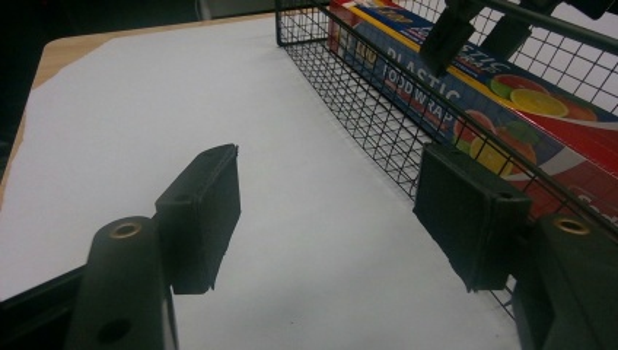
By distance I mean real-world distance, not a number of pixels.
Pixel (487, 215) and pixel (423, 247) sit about 5 inches from each other.
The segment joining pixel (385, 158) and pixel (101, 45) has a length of 15 inches.
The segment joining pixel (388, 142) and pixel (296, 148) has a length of 3 inches.
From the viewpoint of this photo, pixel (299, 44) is 15 inches away.
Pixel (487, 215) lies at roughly 3 inches from the camera.
